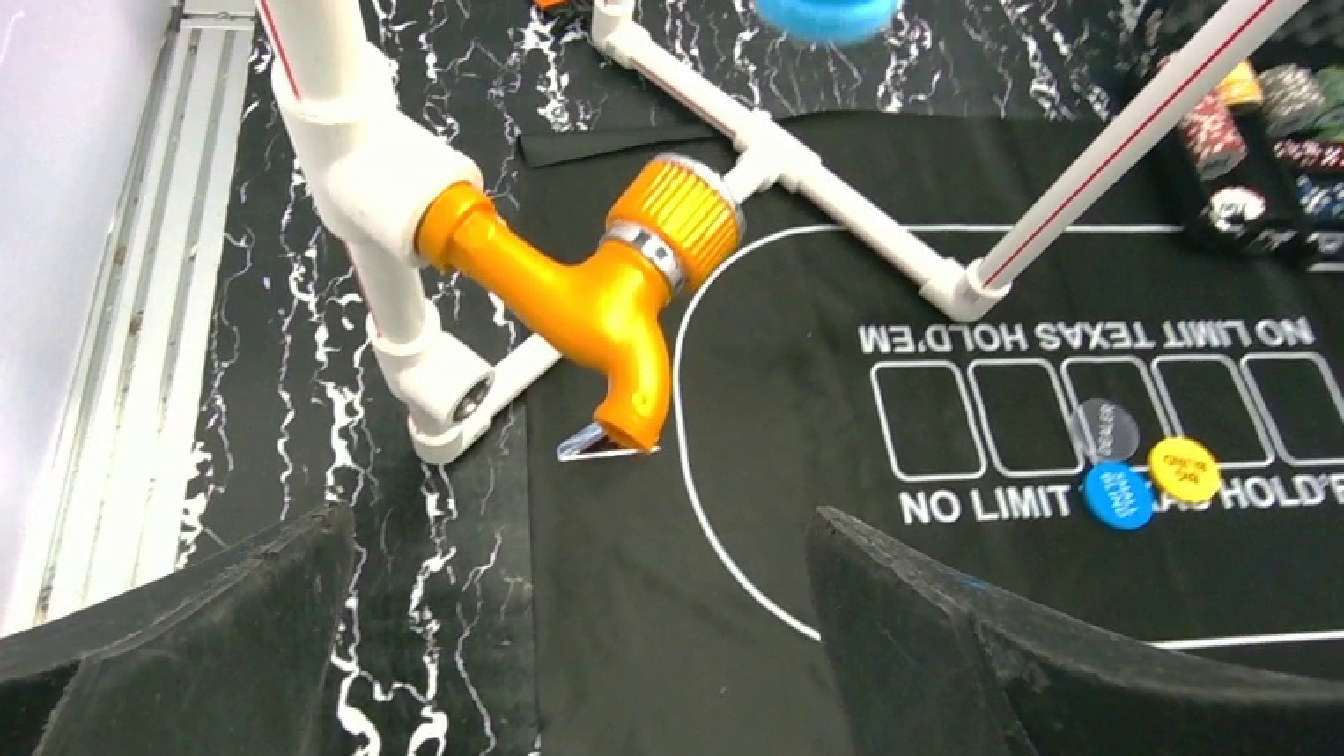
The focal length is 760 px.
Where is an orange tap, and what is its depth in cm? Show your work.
Position in the image: (587, 303)
Edges: (536, 331), (698, 164)
Size in the image = √((698 - 536)² + (331 - 164)²) = 233 px
Real size ≈ 6.9 cm
Depth = focal length × real size / size in the image = 760 × 6.9 / 233 = 22.5 cm
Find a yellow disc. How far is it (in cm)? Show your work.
Position in the image: (1184, 466)
Edges: (1184, 437), (1184, 501)
Size in the image = 501 - 437 = 64 px
Real size ≈ 5.0 cm
Depth = focal length × real size / size in the image = 760 × 5.0 / 64 = 59.4 cm
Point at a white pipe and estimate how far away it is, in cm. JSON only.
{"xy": [1225, 36], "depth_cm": 34.6}
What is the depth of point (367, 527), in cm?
49.4
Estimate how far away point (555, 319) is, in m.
0.230
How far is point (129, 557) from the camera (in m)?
0.493
